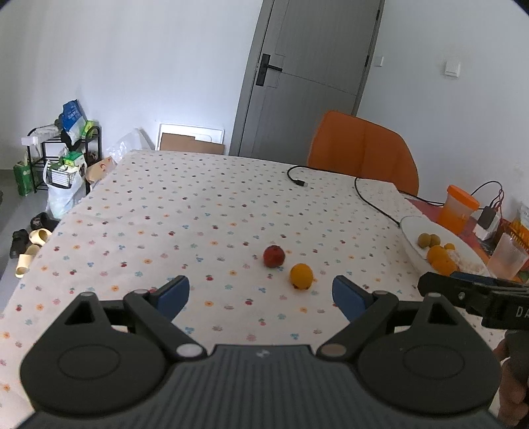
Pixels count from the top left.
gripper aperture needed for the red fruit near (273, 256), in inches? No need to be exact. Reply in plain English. 1 inch or so.
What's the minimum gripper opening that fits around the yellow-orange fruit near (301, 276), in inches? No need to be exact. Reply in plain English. Roughly 1 inch.
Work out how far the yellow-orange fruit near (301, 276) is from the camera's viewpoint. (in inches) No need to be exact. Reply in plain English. 10 inches, roughly.
